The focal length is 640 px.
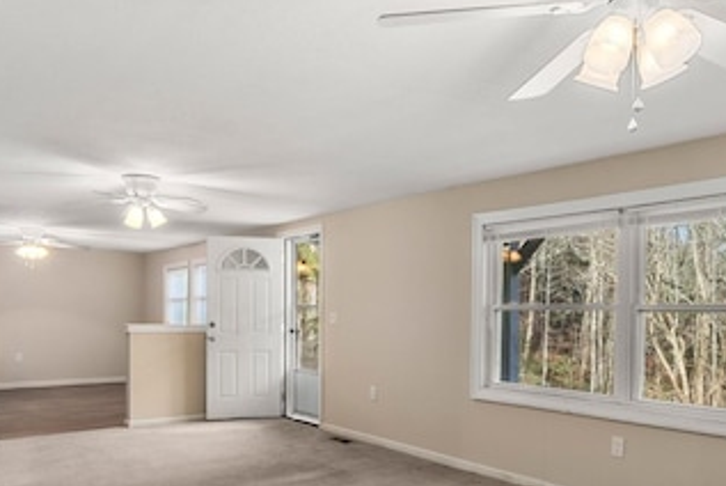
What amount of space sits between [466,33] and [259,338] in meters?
5.33

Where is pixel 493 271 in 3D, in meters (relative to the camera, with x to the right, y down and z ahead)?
(1.00, 0.23, 4.83)

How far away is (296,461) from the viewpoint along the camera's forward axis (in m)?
5.03

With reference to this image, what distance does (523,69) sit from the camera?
2707 millimetres

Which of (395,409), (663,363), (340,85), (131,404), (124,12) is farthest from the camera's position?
(131,404)

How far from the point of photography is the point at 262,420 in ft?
22.8

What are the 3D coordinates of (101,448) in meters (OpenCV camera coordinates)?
(-2.26, 1.80, 5.53)

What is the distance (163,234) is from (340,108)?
5.80 meters

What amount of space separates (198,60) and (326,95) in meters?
0.62

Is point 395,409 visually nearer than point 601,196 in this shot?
No

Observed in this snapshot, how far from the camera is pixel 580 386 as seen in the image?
420cm

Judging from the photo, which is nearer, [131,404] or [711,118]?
[711,118]

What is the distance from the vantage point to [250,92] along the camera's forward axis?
305 centimetres

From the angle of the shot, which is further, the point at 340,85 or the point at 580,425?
the point at 580,425

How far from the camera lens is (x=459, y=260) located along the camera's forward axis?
5050 mm

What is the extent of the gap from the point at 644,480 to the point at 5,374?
30.2ft

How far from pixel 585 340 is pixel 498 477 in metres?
1.20

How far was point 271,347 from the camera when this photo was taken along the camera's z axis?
23.7ft

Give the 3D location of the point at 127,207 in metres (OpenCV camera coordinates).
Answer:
(-2.22, -0.30, 6.29)

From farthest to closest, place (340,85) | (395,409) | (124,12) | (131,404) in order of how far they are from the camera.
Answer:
(131,404) → (395,409) → (340,85) → (124,12)

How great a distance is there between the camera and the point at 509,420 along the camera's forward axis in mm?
4484

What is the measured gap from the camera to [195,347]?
7212 mm

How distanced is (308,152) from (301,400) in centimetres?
388
